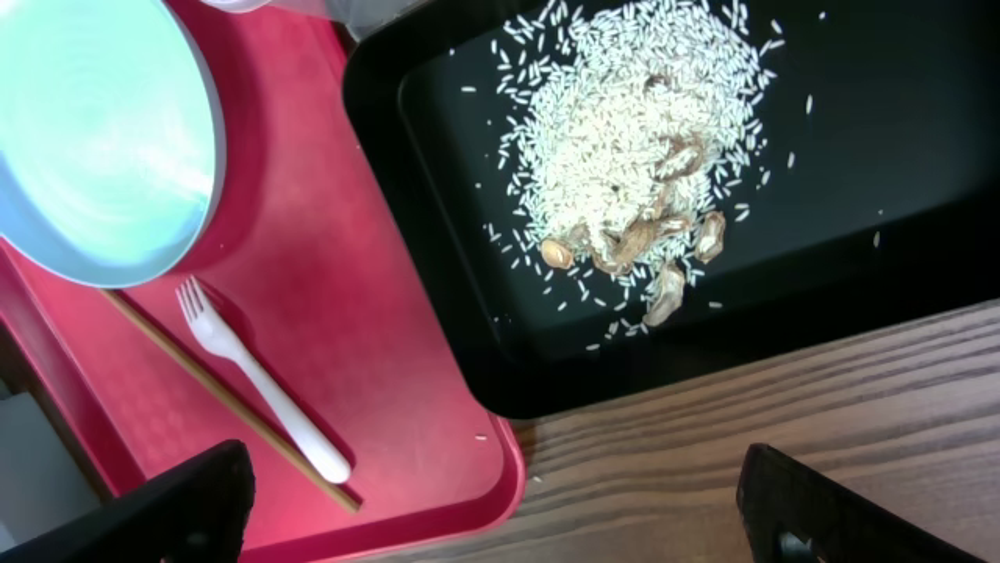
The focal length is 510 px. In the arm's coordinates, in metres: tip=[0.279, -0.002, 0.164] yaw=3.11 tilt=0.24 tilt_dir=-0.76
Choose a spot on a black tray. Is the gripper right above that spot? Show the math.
Black tray: pixel (894, 143)
Going straight down, the gripper lands at: (556, 261)
Offset right in the image ≈ 0.141 m
Offset up in the image ≈ 0.058 m
Image right, in the arm's axes = (cos(yaw), sin(yaw)) = (cos(3.11), sin(3.11)) = (-1.000, 0.032)
Image up, in the arm's axes = (-sin(yaw), cos(yaw)) = (-0.032, -1.000)
Move = offset right × image right + offset up × image up = 0.141 × (-1.000, 0.032) + 0.058 × (-0.032, -1.000) = (-0.143, -0.053) m
Goal = tip + move = (0.279, -0.002) + (-0.143, -0.053) = (0.136, -0.055) m
Distance to move = √((-0.143)² + (-0.053)²) = 0.153 m
Lined up (within 0.02 m)? 0.153 ≥ 0.02, so no
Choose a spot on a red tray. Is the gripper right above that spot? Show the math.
Red tray: pixel (300, 257)
Going straight down, the gripper lands at: (556, 261)
Offset right in the image ≈ -0.146 m
Offset up in the image ≈ -0.006 m
Image right, in the arm's axes = (cos(yaw), sin(yaw)) = (cos(3.11), sin(3.11)) = (-1.000, 0.032)
Image up, in the arm's axes = (-sin(yaw), cos(yaw)) = (-0.032, -1.000)
Move = offset right × image right + offset up × image up = -0.146 × (-1.000, 0.032) + (-0.006) × (-0.032, -1.000) = (0.146, 0.001) m
Goal = tip + move = (0.279, -0.002) + (0.146, 0.001) = (0.425, -0.001) m
Distance to move = √(0.146² + 0.001²) = 0.146 m
Lined up (within 0.02 m)? 0.146 ≥ 0.02, so no
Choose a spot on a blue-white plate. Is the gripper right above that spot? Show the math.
Blue-white plate: pixel (113, 133)
Going straight down, the gripper lands at: (556, 261)
Offset right in the image ≈ -0.255 m
Offset up in the image ≈ 0.062 m
Image right, in the arm's axes = (cos(yaw), sin(yaw)) = (cos(3.11), sin(3.11)) = (-1.000, 0.032)
Image up, in the arm's axes = (-sin(yaw), cos(yaw)) = (-0.032, -1.000)
Move = offset right × image right + offset up × image up = -0.255 × (-1.000, 0.032) + 0.062 × (-0.032, -1.000) = (0.253, -0.070) m
Goal = tip + move = (0.279, -0.002) + (0.253, -0.070) = (0.532, -0.072) m
Distance to move = √(0.253² + (-0.070)²) = 0.263 m
Lined up (within 0.02 m)? 0.263 ≥ 0.02, so no
